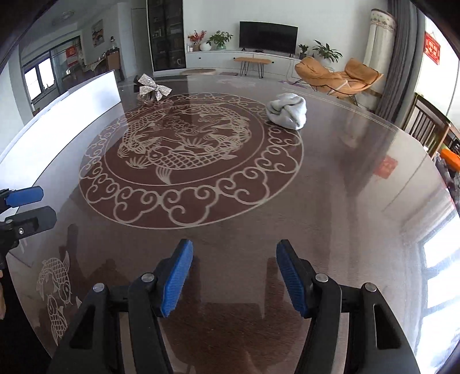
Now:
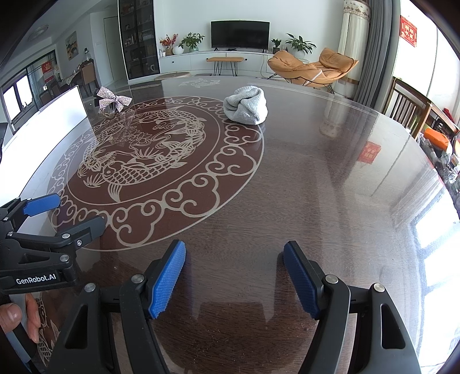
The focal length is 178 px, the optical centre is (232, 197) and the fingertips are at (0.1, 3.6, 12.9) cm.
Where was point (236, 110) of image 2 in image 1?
[279, 114]
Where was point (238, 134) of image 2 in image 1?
[281, 136]
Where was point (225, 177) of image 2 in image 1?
[273, 173]
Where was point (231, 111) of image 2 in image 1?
[274, 114]
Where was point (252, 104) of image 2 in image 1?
[295, 111]
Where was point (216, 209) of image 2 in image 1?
[267, 199]
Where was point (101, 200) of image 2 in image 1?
[148, 181]
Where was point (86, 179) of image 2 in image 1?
[128, 160]
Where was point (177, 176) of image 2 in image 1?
[228, 167]
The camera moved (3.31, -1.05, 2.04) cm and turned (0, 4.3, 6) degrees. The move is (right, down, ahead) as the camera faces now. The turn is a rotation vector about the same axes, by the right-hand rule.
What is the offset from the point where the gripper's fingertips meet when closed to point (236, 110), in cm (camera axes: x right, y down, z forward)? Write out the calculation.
Same point in image 1: (279, 114)
Lens distortion: too large to triangulate
Depth by eye ≈ 22.7 cm
Right of the camera ≈ 0.5 cm
Down from the camera ≈ -12.1 cm
From the fingertips = (right, down, depth) − fingertips = (0.5, -12.1, 22.7) − (0.1, 3.6, 12.9) = (0.4, -15.7, 9.8) cm
Would the fingertips close on that exact spot? no
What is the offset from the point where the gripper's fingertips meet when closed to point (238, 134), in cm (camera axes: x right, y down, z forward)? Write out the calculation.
Same point in image 1: (281, 136)
Lens distortion: too large to triangulate
Depth by eye ≈ 21.5 cm
Right of the camera ≈ 0.7 cm
Down from the camera ≈ -7.9 cm
From the fingertips = (right, down, depth) − fingertips = (0.7, -7.9, 21.5) − (0.1, 3.6, 12.9) = (0.6, -11.5, 8.6) cm
Would the fingertips close on that exact spot? no
